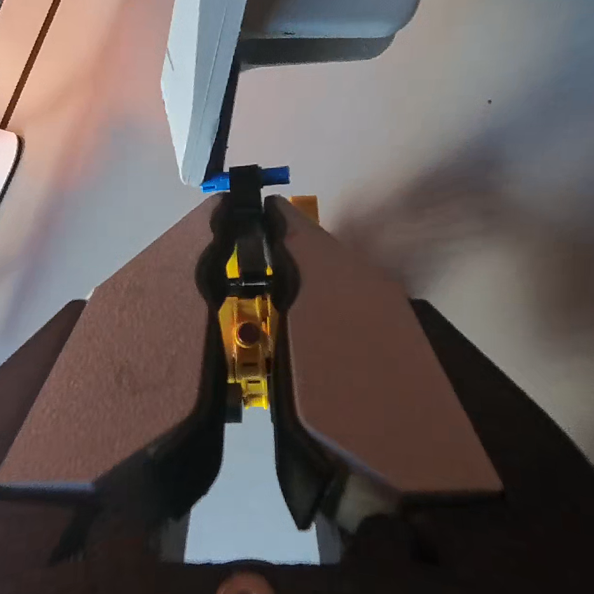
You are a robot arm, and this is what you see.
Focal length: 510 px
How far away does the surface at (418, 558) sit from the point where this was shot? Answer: ~6.5 centimetres
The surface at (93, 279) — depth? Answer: ~28.0 centimetres
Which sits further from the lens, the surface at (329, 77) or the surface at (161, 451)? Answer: the surface at (329, 77)
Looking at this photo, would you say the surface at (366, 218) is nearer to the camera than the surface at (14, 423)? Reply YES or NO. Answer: NO
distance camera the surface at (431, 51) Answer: ~18.8 centimetres
